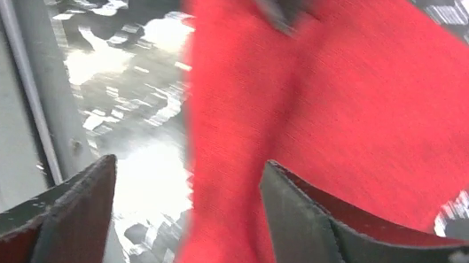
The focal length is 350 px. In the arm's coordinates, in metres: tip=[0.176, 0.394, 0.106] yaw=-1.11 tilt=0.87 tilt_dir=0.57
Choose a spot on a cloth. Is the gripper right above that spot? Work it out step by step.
Cloth: at (354, 100)
Going straight down, the gripper lands at: (204, 149)
Offset right in the image ≈ 0.098 m
Offset up in the image ≈ 0.032 m
Image right, in the arm's axes = (cos(yaw), sin(yaw)) = (cos(-1.11), sin(-1.11)) = (0.445, -0.896)
Image up, in the arm's axes = (-sin(yaw), cos(yaw)) = (0.896, 0.445)
Move = offset right × image right + offset up × image up = 0.098 × (0.445, -0.896) + 0.032 × (0.896, 0.445) = (0.072, -0.074) m
Goal = tip + move = (0.176, 0.394) + (0.072, -0.074) = (0.248, 0.320) m
Distance to move = √(0.072² + (-0.074)²) = 0.103 m
Lined up (within 0.02 m)? 0.103 ≥ 0.02, so no
